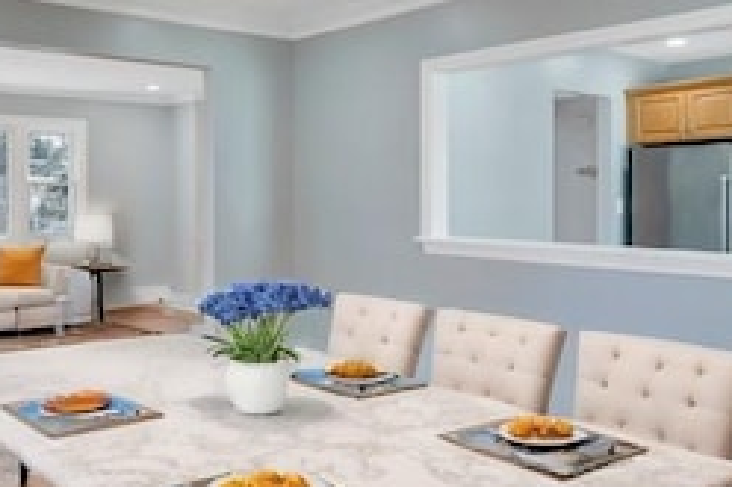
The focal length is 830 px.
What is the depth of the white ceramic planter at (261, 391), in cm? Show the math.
Edges: (223, 384), (291, 384)
Physical span: about 16.6 cm
Span in pixels = 291 - 223 = 68 px
Depth = focal length * physical span / span in pixels = 830 * 16.6 / 68 = 202.6 cm
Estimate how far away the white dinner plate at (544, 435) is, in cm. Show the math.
Edges: (496, 435), (591, 435)
Physical span: about 20.9 cm
Span in pixels = 591 - 496 = 95 px
Depth = focal length * physical span / span in pixels = 830 * 20.9 / 95 = 182.6 cm
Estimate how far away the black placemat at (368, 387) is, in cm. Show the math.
Edges: (291, 378), (425, 386)
Physical span: about 38.0 cm
Span in pixels = sqrt((425 - 291)^2 + (386 - 378)^2) = 134 px
Depth = focal length * physical span / span in pixels = 830 * 38.0 / 134 = 235.4 cm
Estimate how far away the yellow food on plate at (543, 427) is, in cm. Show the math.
Edges: (502, 428), (576, 430)
Physical span: about 16.8 cm
Span in pixels = sqrt((576 - 502)^2 + (430 - 428)^2) = 74 px
Depth = focal length * physical span / span in pixels = 830 * 16.8 / 74 = 188.4 cm
